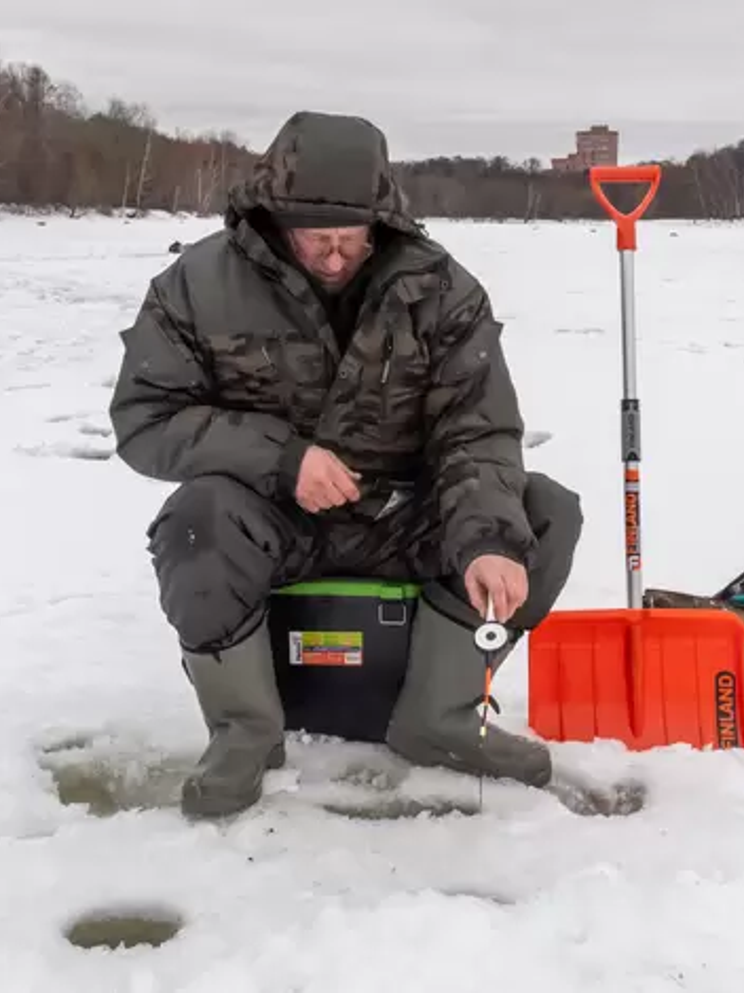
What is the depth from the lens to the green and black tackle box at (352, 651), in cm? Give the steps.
Edges: (344, 578), (346, 740)
True size across the line of sight ~ 31.7 cm
Apparent size = sqrt((346 - 344)**2 + (740 - 578)**2) = 162 px
Focal length ~ 1230 px
Distance = focal length * true size / apparent size = 1230 * 31.7 / 162 = 240.7 cm
